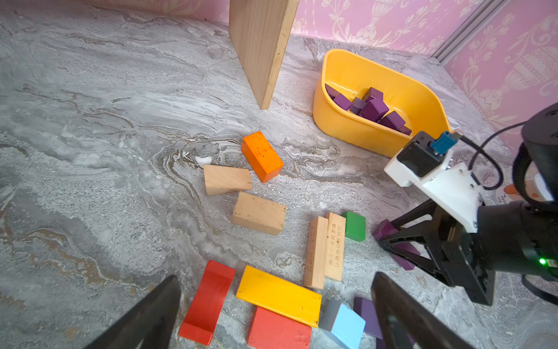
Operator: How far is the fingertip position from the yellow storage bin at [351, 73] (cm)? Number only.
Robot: 40.9
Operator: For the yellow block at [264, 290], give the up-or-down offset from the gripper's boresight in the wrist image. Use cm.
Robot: 10.8 down
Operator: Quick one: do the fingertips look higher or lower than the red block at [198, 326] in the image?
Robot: higher
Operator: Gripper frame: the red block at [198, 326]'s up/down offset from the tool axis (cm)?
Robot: 10.1 down
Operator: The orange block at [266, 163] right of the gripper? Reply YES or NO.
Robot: NO
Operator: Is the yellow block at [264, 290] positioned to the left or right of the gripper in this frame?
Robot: left
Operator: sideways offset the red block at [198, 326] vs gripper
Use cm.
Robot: 6.8 to the left
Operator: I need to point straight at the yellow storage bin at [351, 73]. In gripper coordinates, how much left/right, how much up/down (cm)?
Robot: 15.1 to the right / 7.5 up
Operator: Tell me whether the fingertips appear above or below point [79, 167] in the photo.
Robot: below
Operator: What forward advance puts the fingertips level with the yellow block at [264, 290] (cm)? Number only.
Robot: 6.8
